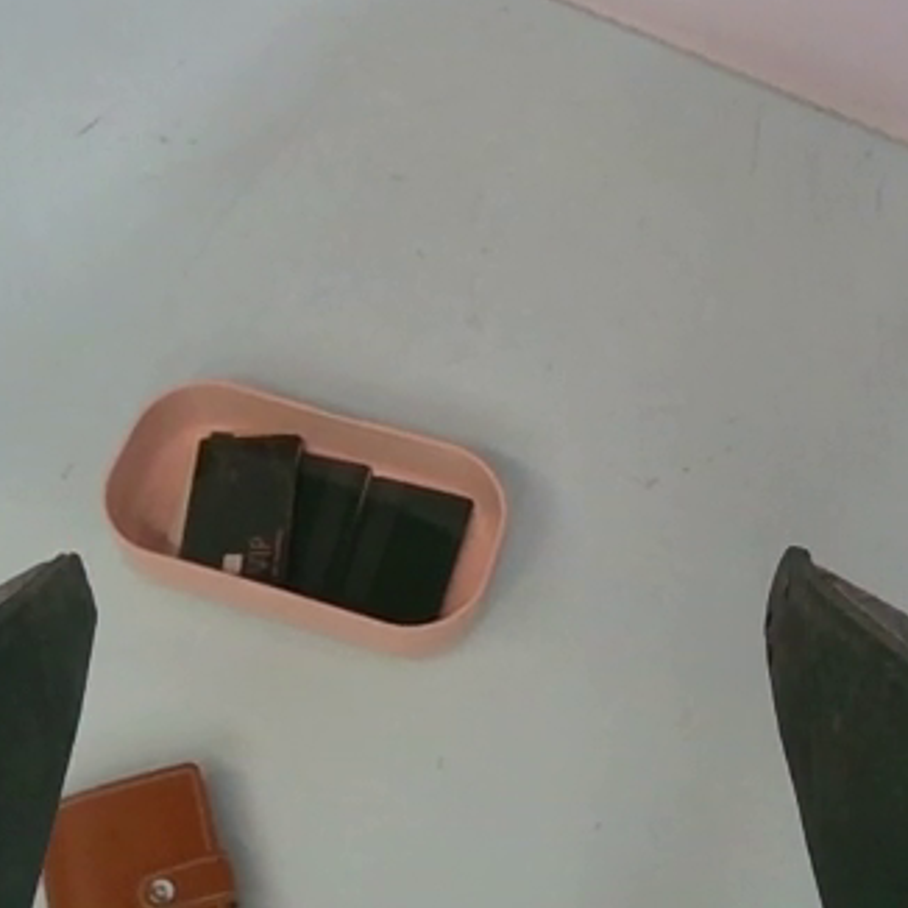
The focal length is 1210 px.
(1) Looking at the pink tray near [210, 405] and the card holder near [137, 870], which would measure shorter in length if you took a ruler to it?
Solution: card holder
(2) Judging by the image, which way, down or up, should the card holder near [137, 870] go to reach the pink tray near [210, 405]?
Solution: up
